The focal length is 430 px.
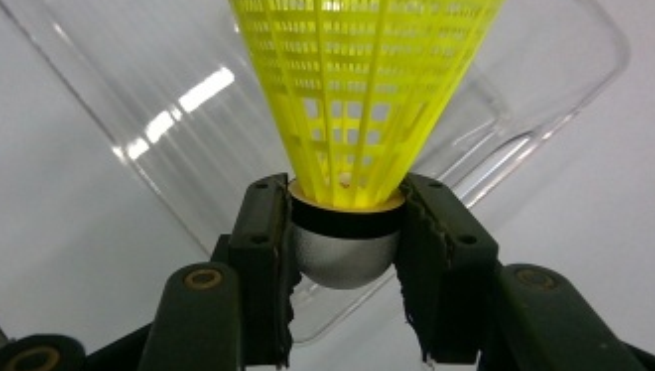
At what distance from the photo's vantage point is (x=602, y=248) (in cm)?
22.8

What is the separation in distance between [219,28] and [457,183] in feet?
0.47

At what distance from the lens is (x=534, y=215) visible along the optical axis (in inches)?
8.88

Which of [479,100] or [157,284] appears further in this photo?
[479,100]

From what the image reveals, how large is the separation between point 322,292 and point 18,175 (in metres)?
0.16

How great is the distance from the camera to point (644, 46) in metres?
0.24

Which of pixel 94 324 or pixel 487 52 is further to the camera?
pixel 487 52

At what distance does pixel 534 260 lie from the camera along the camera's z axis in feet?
0.73

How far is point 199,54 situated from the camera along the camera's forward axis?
0.21 metres

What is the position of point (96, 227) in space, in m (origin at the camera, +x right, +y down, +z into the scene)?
(-0.111, 0.020, 0.200)

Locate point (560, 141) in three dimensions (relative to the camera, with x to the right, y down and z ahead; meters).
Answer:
(0.121, -0.023, 0.231)

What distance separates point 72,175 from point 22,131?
0.03 metres

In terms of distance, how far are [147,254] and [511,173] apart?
0.610ft

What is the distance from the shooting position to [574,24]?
238mm

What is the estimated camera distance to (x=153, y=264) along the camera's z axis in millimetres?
201

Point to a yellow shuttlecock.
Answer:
(350,78)

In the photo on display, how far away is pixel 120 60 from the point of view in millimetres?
208
